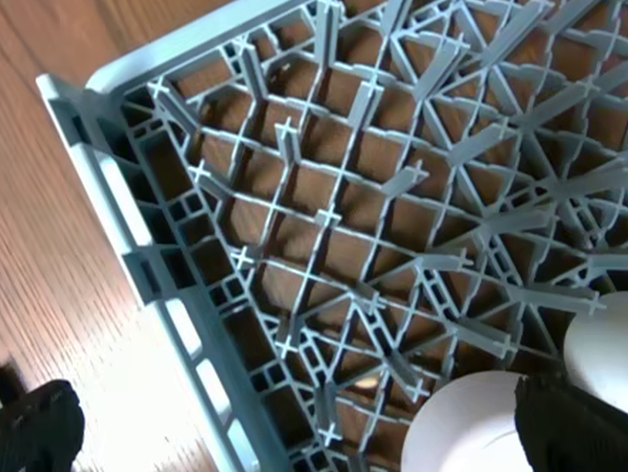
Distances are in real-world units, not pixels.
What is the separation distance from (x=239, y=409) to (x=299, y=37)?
0.253 m

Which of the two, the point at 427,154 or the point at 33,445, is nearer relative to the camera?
the point at 33,445

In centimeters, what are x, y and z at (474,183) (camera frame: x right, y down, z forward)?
(11.1, -3.6, 32.7)

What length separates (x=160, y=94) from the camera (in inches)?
12.20

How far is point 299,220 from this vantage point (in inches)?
12.81

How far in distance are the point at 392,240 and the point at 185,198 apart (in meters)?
0.148

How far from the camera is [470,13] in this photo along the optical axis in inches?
12.84

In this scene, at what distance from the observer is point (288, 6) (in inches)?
12.54

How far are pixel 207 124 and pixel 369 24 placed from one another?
5.25 inches

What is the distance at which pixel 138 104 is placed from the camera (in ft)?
1.059

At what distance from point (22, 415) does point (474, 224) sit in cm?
30.0

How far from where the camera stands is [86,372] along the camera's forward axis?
329mm

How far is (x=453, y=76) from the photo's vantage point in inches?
12.89

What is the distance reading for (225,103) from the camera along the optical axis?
0.329 m

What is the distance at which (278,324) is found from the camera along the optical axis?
1.027 ft

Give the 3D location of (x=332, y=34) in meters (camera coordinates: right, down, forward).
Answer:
(0.012, -0.135, 0.312)

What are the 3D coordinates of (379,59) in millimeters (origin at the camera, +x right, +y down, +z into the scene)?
(45, -122, 323)

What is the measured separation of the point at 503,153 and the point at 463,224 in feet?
0.186

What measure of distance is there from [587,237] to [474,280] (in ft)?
0.274

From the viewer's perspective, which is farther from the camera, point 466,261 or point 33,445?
point 466,261
